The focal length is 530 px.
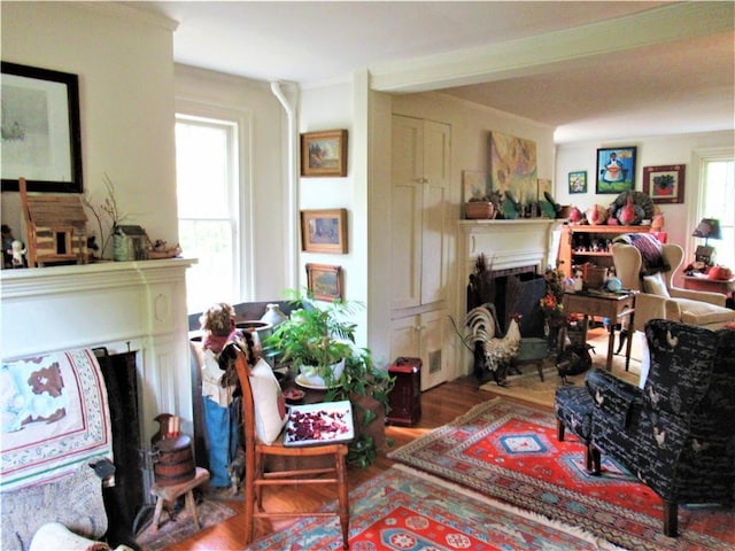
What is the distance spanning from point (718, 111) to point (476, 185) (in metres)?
2.52

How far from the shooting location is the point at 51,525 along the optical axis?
2047 millimetres

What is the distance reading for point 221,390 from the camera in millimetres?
2768

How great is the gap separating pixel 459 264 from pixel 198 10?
9.46ft

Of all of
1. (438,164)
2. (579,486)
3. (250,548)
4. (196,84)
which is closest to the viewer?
(250,548)

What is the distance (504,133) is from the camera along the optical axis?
16.7 feet

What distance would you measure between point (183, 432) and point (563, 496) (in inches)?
79.2

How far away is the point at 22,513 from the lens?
2.03 metres

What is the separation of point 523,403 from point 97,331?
3062mm

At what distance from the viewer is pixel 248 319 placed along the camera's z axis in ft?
12.8

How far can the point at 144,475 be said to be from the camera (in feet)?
8.57

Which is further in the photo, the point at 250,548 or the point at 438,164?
the point at 438,164

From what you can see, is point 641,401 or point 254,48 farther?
point 254,48

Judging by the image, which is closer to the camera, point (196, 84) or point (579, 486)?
point (579, 486)

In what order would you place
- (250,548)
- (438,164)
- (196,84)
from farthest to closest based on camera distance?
(438,164) → (196,84) → (250,548)

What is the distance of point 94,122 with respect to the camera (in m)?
2.45

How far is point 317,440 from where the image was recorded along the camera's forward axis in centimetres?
238

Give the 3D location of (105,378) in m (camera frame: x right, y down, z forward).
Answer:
(-1.18, 0.46, 2.37)

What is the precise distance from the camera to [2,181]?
2180 millimetres

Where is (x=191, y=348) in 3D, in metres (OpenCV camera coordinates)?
(-1.01, 0.42, 3.03)

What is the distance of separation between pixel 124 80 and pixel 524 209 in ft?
12.8

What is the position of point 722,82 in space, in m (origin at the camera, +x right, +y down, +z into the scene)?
(2.60, -1.42, 3.88)

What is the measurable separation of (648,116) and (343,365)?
417 cm
